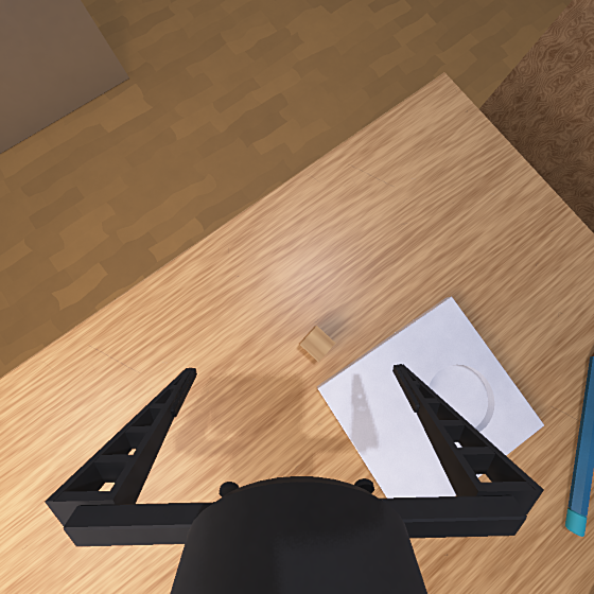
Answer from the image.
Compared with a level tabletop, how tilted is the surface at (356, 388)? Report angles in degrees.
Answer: 0
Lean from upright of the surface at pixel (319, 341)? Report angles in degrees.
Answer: 90
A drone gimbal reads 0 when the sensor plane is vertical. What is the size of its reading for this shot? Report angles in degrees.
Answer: 82
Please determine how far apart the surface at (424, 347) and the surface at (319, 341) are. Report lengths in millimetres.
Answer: 87
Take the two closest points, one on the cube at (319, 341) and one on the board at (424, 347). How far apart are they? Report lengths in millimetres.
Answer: 18
